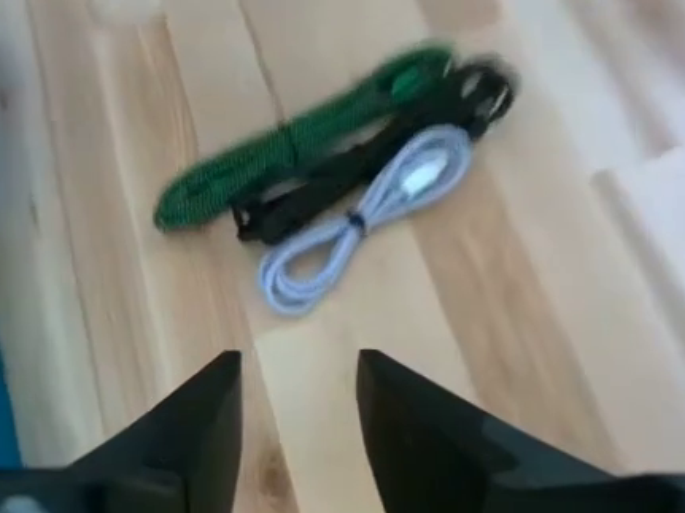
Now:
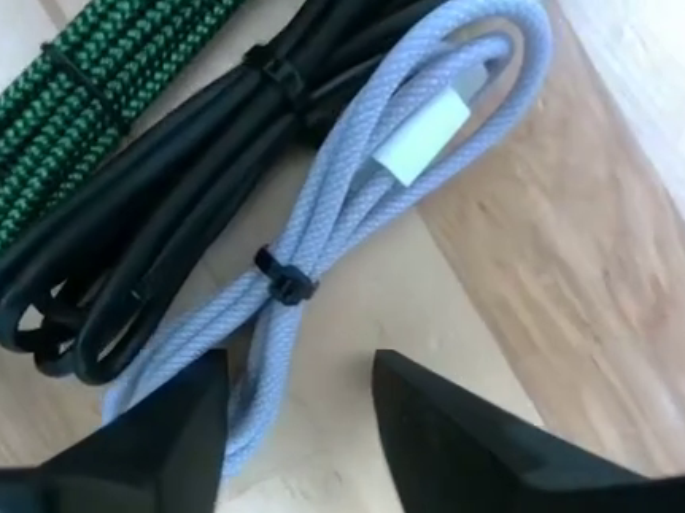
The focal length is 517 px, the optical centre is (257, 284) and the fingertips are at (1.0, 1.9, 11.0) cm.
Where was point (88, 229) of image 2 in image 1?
[276, 191]
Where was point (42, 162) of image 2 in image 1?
[260, 165]
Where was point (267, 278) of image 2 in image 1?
[348, 218]
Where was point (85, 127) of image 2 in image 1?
[283, 157]
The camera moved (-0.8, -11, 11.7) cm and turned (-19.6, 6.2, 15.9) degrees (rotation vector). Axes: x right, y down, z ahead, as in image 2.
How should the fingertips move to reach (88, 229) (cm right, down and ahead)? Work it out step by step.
Same point in image 1: (276, 191)
Lens distortion: small
Without the rotation = (276, 191) rotated by (19.6, -6.2, -15.9) degrees = (162, -4)
Parallax in y = -4 - 229 = -233 px
Pixels from centre = -4 - 284 = -288 px
Depth = (focal length · move down - pixels from centre · move ahead) / parallax = (517 · (-11) - (-288) · 11.7) / (-233) = (-5687 - (-3369.6)) / (-233) = -2317.4 / (-233) = 9.9 cm
Right of the camera = (x - centre x) · depth / focal length = (88 - 257) · 9.9 / 517 = -3.2 cm
Down from the camera = (y - centre y) · depth / focal length = (229 - 284) · 9.9 / 517 = -1.1 cm
Offset = (right, down, depth) - fingertips = (-3.2, -1.1, 9.9) - (1.0, 1.9, 11.0) = (-4.2, -3.0, -1.1) cm
Between the fingers? no
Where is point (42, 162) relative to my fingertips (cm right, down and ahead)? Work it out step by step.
Same point in image 1: (260, 165)
Lens distortion: small
Without the rotation = (260, 165) rotated by (19.6, -6.2, -15.9) degrees = (135, -33)
Parallax in y = -33 - 162 = -195 px
Pixels from centre = -33 - 284 = -317 px
Depth = (focal length · move down - pixels from centre · move ahead) / parallax = (517 · (-11) - (-317) · 11.7) / (-195) = (-5687 - (-3708.9)) / (-195) = -1978.1 / (-195) = 10.1 cm
Right of the camera = (x - centre x) · depth / focal length = (42 - 257) · 10.1 / 517 = -4.2 cm
Down from the camera = (y - centre y) · depth / focal length = (162 - 284) · 10.1 / 517 = -2.4 cm
Offset = (right, down, depth) - fingertips = (-4.2, -2.4, 10.1) - (1.0, 1.9, 11.0) = (-5.2, -4.3, -0.9) cm
Between the fingers? no
